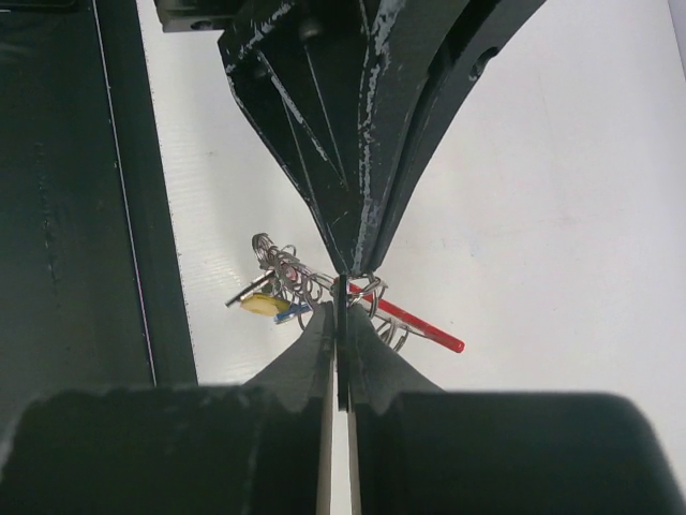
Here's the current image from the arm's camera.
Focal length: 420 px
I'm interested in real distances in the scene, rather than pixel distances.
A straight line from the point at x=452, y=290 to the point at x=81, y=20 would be 434 mm long.
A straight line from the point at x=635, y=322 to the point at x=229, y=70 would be 569 mm long.
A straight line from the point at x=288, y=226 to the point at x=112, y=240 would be 155 mm long.
